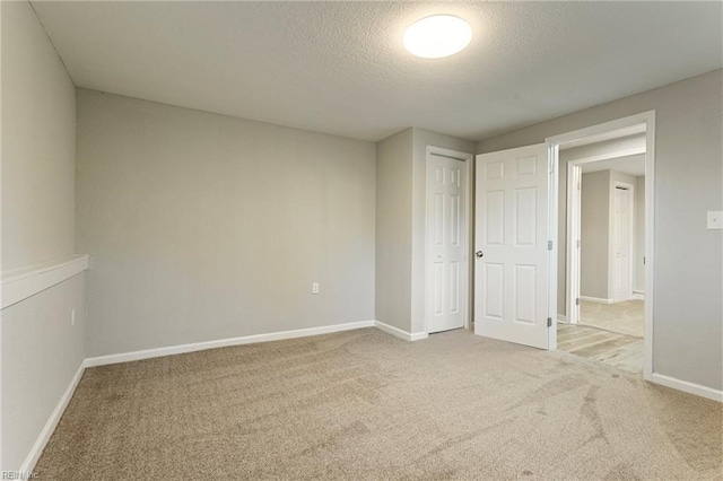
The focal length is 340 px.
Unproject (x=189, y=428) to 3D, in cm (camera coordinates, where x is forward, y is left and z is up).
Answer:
(199, 100, -109)

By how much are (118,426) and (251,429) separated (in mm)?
780

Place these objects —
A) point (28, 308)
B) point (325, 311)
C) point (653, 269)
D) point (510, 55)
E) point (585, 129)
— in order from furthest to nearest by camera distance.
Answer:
point (325, 311)
point (585, 129)
point (653, 269)
point (510, 55)
point (28, 308)

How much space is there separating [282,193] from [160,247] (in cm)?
131

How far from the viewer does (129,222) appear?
3055 mm

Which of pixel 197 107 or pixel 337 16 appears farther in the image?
pixel 197 107

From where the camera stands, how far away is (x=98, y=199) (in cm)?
294

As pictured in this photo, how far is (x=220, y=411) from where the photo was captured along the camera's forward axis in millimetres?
2195

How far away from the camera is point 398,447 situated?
182 centimetres

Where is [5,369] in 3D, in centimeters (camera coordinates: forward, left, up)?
(142, 147, -53)

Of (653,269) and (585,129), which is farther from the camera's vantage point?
(585,129)

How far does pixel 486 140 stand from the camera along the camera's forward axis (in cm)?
425

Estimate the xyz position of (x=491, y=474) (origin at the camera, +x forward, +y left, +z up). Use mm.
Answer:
(1608, -611, -1098)

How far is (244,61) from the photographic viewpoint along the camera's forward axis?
2.42 m

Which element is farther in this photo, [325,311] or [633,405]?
[325,311]

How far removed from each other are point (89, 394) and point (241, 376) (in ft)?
3.26

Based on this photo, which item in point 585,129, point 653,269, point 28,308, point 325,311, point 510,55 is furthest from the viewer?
point 325,311

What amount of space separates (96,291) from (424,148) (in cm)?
346

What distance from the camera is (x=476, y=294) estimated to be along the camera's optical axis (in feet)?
13.4

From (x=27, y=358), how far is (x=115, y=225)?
161 centimetres

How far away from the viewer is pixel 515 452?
1784 mm

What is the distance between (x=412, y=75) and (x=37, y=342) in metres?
2.86

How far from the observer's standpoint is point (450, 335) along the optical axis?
3959 mm
